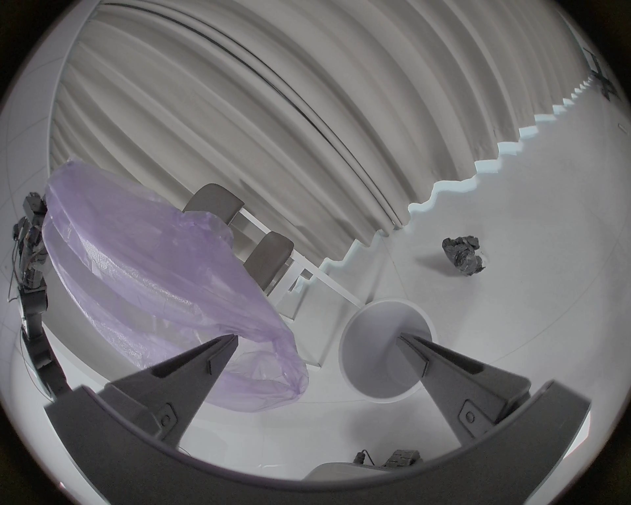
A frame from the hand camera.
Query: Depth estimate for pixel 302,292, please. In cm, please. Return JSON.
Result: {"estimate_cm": 108.7}
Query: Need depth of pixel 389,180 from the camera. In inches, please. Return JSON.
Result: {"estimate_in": 25.7}
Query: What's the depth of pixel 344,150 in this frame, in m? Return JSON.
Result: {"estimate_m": 0.571}
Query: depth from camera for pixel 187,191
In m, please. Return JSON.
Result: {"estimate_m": 0.783}
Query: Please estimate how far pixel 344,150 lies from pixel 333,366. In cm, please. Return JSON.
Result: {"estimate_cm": 84.2}
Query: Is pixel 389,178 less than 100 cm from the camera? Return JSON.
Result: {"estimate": true}
